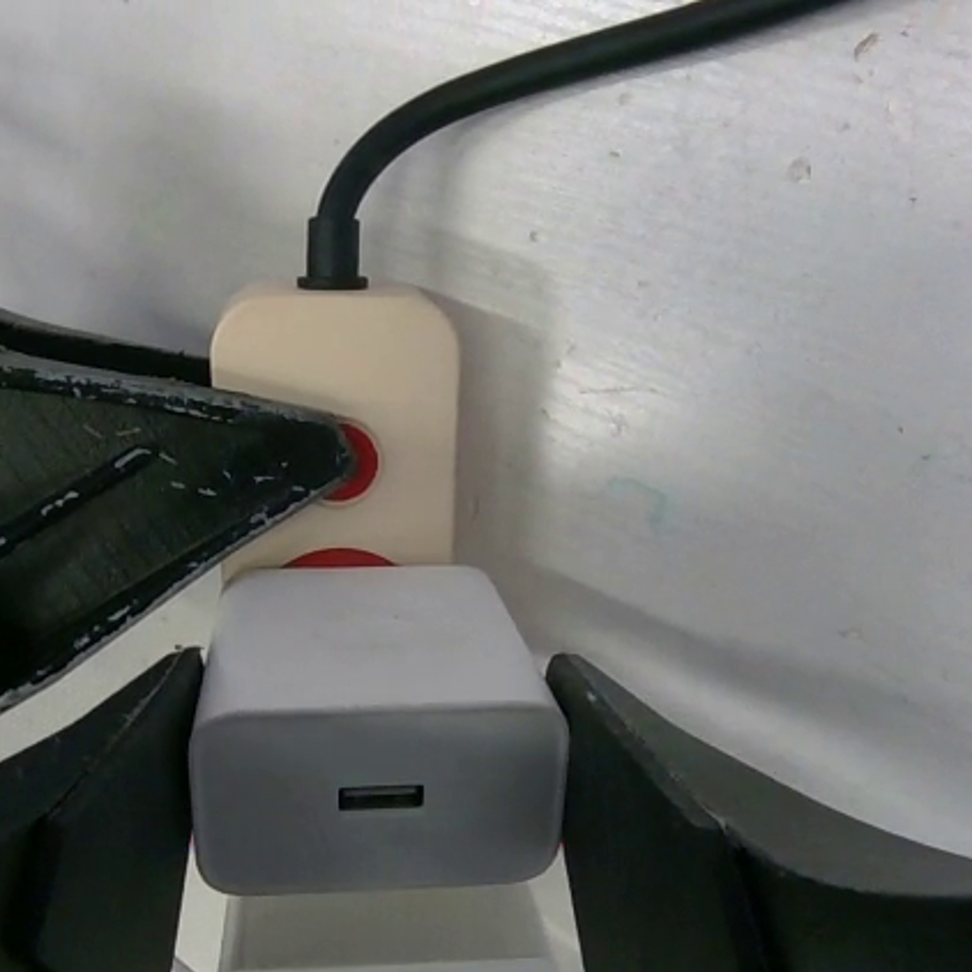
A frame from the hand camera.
The estimated width of the white cube-shaped plastic charger plug at pixel [381, 742] is 50 millimeters.
